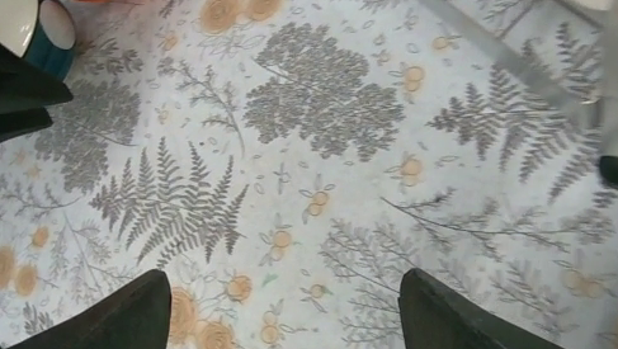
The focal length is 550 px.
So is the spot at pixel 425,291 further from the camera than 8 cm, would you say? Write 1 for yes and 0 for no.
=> 1
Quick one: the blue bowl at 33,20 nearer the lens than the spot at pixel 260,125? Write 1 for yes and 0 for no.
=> 0
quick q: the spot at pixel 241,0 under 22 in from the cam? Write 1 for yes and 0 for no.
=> 1
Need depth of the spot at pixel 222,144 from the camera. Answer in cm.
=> Around 40.1 cm.
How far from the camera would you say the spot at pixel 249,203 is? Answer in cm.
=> Around 37.6 cm.
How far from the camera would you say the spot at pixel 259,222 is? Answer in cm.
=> Around 36.7 cm.
